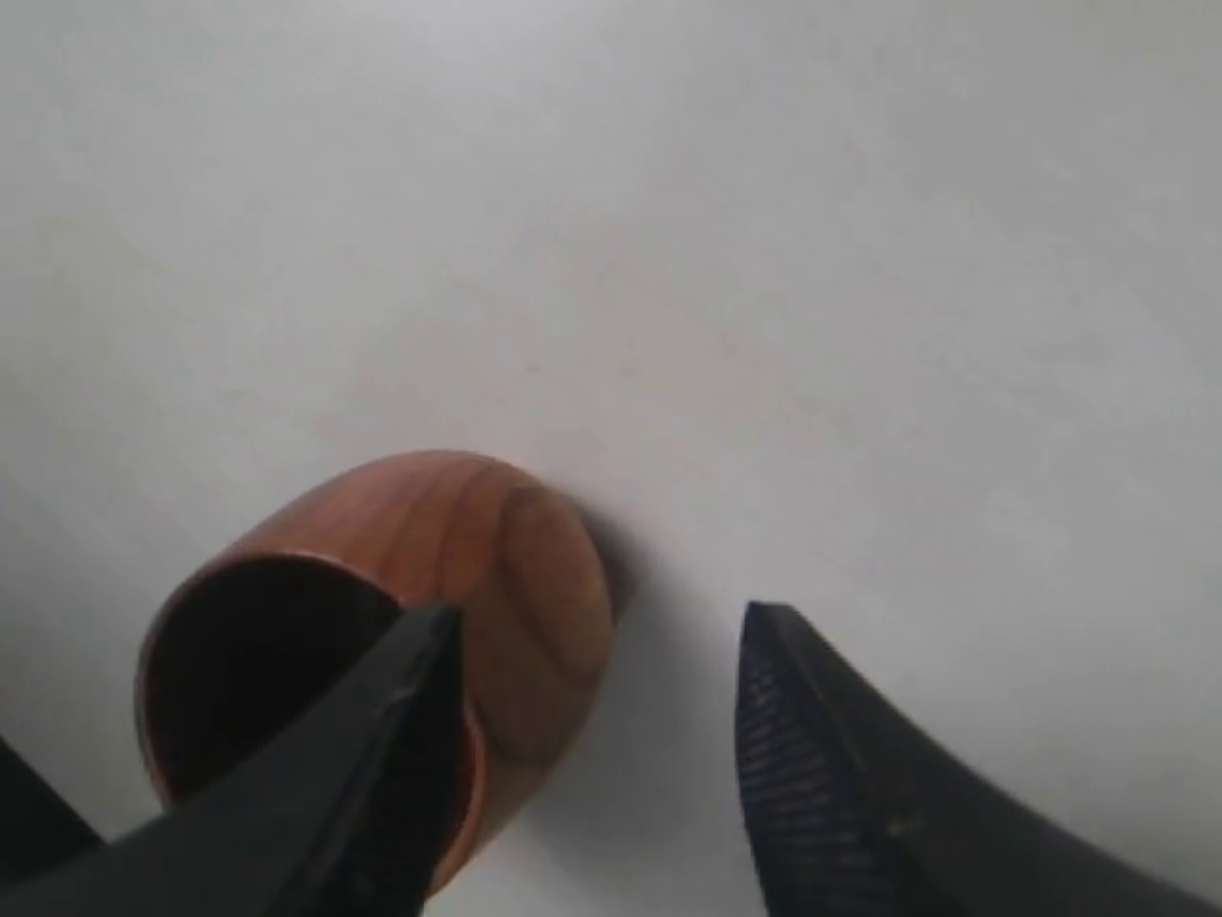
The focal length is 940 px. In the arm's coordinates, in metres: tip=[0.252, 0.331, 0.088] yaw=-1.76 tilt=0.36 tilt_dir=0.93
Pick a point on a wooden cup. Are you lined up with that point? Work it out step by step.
Wooden cup: pixel (487, 566)
Where the gripper would land: (738, 482)
Error right in the image ≈ -0.031 m
Error up in the image ≈ -0.002 m
Image right, in the arm's axes = (cos(yaw), sin(yaw)) = (cos(-1.76), sin(-1.76)) = (-0.188, -0.982)
Image up, in the arm's axes = (-sin(yaw), cos(yaw)) = (0.982, -0.188)
Move = error right × image right + error up × image up = -0.031 × (-0.188, -0.982) + (-0.002) × (0.982, -0.188) = (0.004, 0.031) m
New position = tip + move = (0.252, 0.331) + (0.004, 0.031) = (0.256, 0.362) m
Length of the move = √(0.004² + 0.031²) = 0.031 m
Lined up (within 0.02 m)? 0.031 ≥ 0.02, so no
